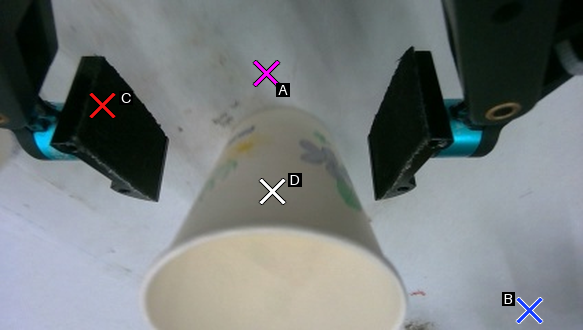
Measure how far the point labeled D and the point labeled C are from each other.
about 4.9 centimetres
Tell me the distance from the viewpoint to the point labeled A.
about 12.4 centimetres
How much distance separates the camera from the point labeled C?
about 7.5 centimetres
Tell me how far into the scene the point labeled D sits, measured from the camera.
about 7.4 centimetres
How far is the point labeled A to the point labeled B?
about 27.5 centimetres
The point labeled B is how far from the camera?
about 23.5 centimetres
